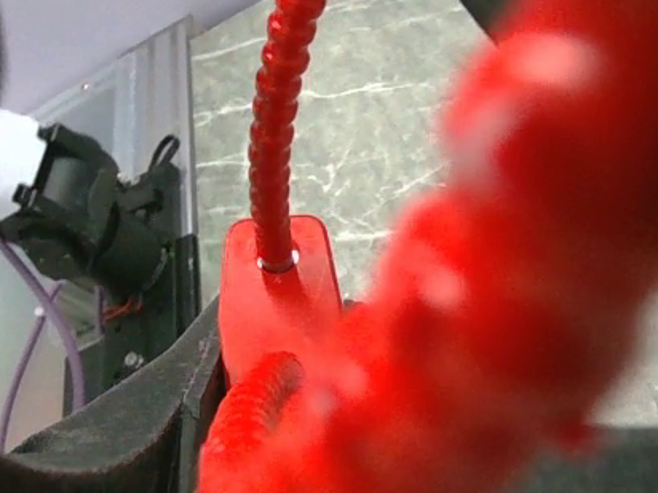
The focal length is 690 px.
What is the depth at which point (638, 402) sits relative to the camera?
356 mm

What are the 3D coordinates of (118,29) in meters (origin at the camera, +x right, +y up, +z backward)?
(-0.223, 0.230, -0.724)

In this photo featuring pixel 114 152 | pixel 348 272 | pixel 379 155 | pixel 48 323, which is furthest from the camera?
pixel 114 152

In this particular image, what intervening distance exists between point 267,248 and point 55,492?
0.234 ft

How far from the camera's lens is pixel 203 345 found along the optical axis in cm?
11.2

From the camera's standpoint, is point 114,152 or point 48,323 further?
point 114,152

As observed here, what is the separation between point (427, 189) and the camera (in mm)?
480

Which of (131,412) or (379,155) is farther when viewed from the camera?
(379,155)

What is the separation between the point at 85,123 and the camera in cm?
72.1

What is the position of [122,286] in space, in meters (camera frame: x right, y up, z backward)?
(-0.160, -0.031, -0.534)

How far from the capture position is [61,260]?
18.87 inches

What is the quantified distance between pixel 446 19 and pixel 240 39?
219mm

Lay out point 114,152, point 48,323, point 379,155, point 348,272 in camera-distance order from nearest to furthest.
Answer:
point 348,272
point 379,155
point 48,323
point 114,152

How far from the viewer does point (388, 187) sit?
0.495m

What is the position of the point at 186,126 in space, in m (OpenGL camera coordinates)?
(-0.133, 0.111, -0.640)

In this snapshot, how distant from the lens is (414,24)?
0.561 metres

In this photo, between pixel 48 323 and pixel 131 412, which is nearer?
pixel 131 412

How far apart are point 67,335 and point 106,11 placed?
34.6 cm

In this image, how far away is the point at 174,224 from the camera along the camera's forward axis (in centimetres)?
57.8

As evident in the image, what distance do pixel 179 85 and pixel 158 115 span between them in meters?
0.037

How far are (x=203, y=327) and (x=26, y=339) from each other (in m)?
0.543

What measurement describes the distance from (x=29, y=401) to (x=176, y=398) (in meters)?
0.537

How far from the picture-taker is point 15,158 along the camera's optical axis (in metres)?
0.437
